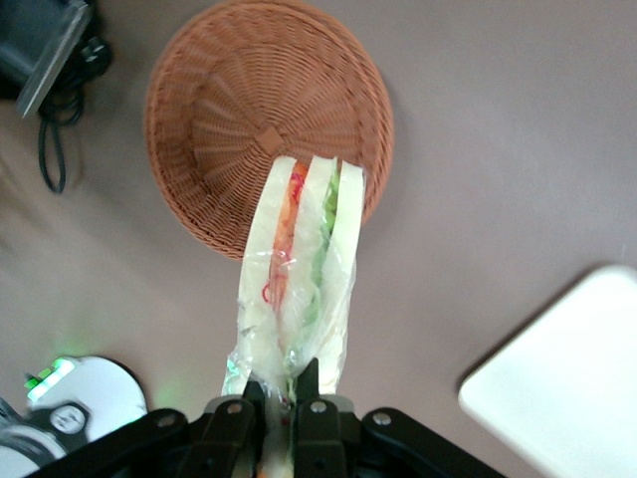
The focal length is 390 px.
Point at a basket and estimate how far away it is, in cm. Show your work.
Position in the image: (260, 82)
Endpoints: (149, 155), (383, 85)
Span in the image = √((383 − 149)² + (155 − 85)²) = 244 px
Physical span ≈ 28.5 cm
Depth = focal length × physical span ÷ span in the image = 390 × 28.5 ÷ 244 = 45.6 cm
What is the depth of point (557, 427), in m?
0.53
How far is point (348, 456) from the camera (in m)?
0.10
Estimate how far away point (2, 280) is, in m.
0.65
